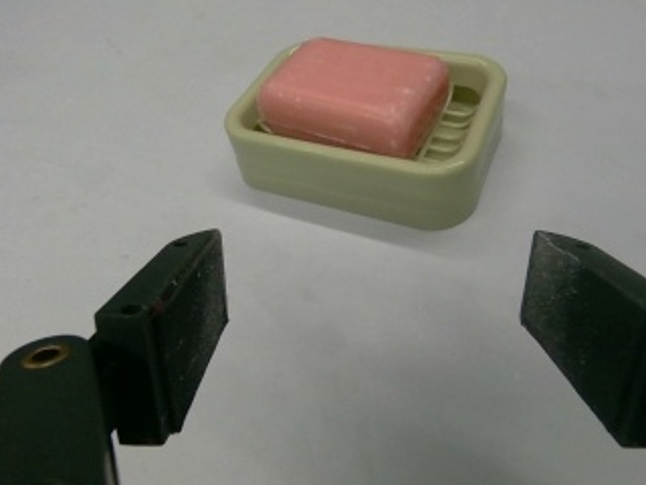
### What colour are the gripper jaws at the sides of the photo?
The gripper jaws are black.

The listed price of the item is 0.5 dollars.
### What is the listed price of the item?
The listed price of the item is 0.5 dollars.

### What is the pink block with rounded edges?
It is a bar of soap.

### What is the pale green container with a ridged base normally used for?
Holding and draining soap

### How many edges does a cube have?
A cube has twelve edges.

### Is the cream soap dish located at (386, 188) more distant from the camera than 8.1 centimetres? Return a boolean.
true

